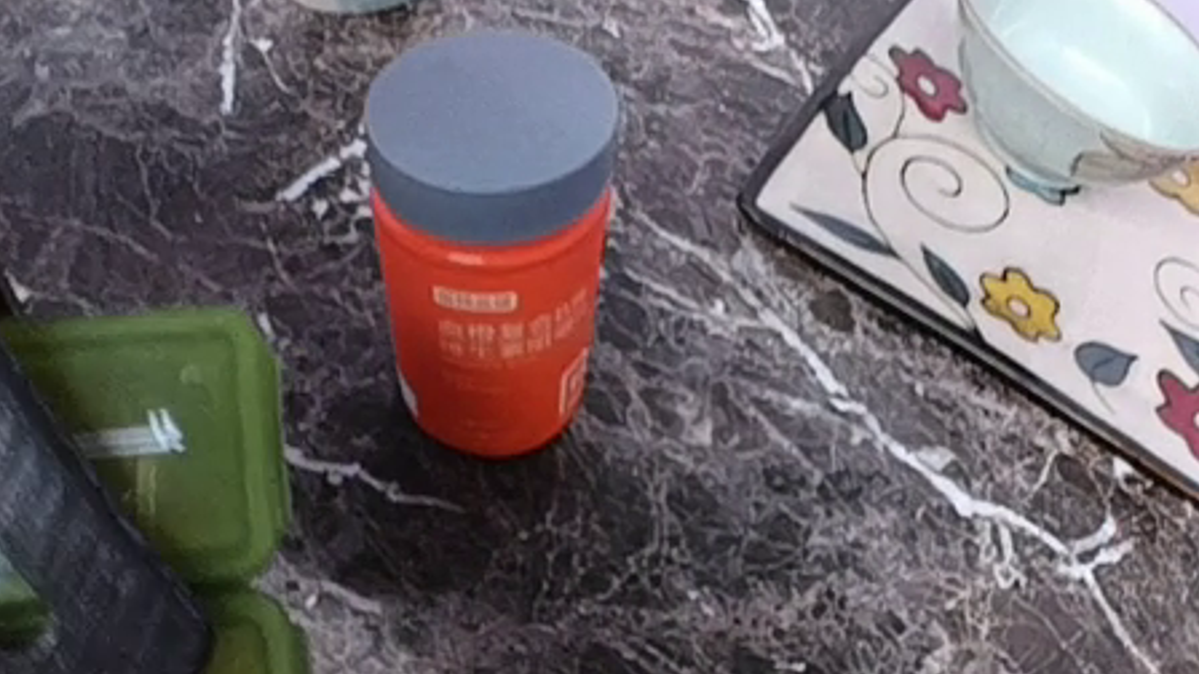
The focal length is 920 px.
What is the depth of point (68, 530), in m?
0.07
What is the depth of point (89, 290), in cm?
25.4
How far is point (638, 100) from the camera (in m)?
0.33
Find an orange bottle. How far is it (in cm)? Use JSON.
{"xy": [491, 124], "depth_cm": 16.7}
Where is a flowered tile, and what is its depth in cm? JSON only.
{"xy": [1128, 303], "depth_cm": 31.5}
